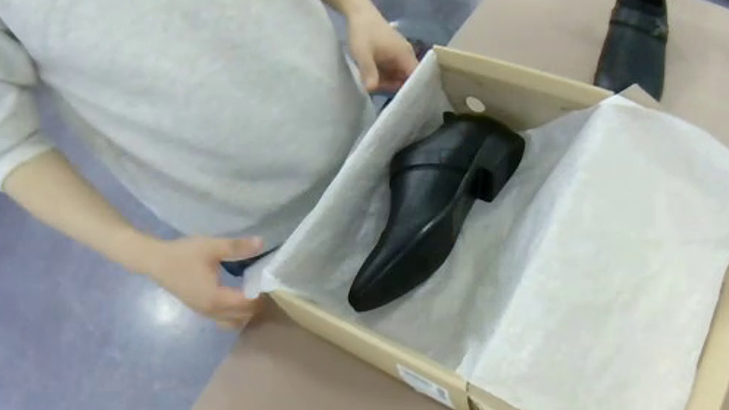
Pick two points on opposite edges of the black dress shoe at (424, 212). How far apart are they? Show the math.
Actual span ≈ 8.9 cm
Edges: (390, 185), (457, 238)
Span in the image = √((457 − 390)² + (238 − 185)²) = 85 px
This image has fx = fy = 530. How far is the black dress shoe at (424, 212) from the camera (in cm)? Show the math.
Depth = focal length × actual span / span in the image = 530 × 8.9 / 85 = 55.5 cm
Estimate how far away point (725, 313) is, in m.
0.458
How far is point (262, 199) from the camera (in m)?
0.684
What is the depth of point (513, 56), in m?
0.689
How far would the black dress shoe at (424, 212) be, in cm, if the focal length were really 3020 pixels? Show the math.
Depth = focal length × actual span / span in the image = 3020 × 8.9 / 85 = 316.2 cm
